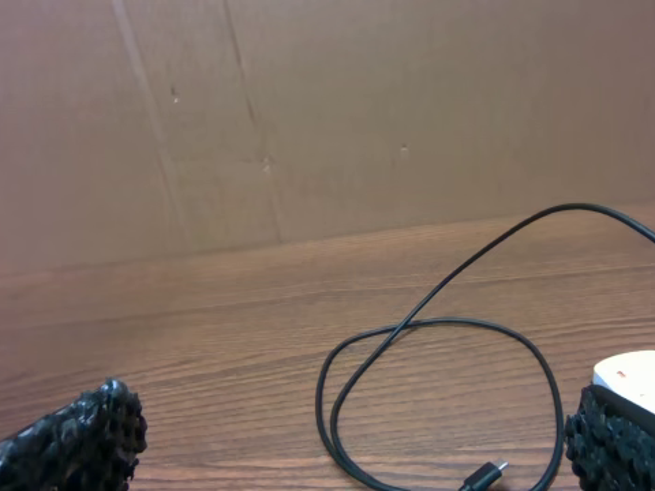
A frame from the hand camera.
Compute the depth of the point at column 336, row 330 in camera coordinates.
Maybe 17.3 in.
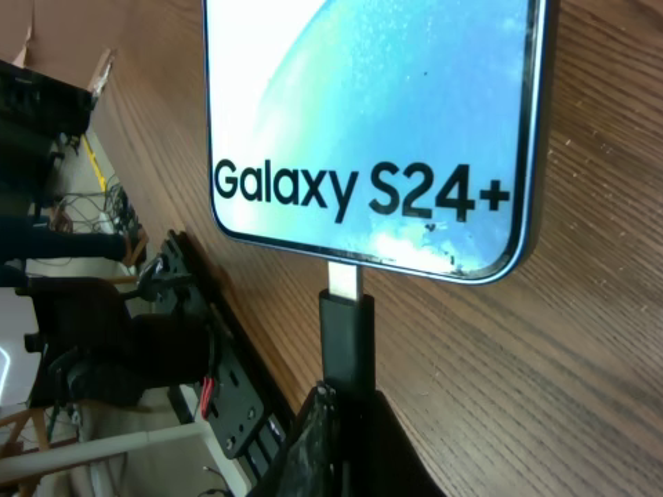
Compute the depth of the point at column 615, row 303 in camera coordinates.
Maybe 8.9 in.
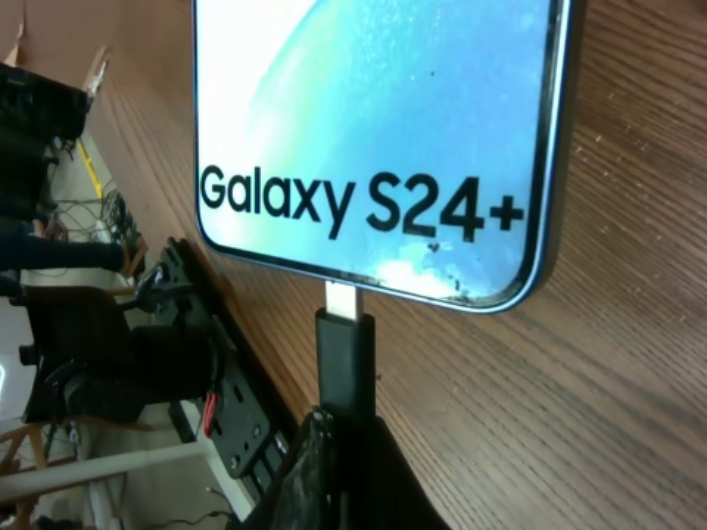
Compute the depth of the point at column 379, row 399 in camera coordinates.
Maybe 12.9 in.
